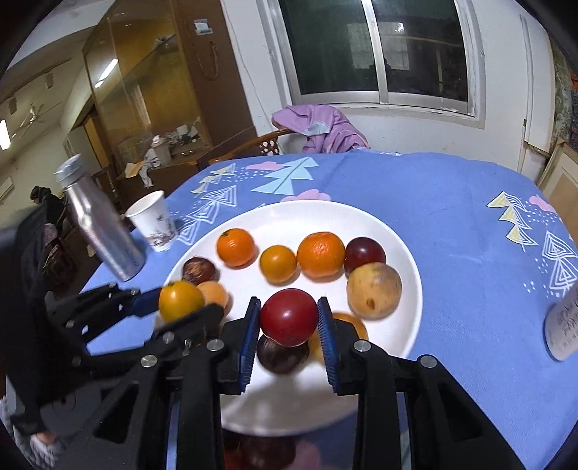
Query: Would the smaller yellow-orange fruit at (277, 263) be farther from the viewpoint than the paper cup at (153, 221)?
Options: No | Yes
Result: No
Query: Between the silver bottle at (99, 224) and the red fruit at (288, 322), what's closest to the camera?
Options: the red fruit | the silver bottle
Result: the red fruit
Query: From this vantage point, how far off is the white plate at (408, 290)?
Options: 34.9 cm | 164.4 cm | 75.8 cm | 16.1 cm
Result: 16.1 cm
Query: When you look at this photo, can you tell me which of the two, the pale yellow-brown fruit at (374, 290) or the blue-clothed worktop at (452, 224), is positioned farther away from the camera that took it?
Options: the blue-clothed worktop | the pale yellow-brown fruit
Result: the blue-clothed worktop
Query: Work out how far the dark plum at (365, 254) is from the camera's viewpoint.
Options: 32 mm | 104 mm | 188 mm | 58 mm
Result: 188 mm
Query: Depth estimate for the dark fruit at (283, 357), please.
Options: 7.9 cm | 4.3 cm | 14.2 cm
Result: 14.2 cm
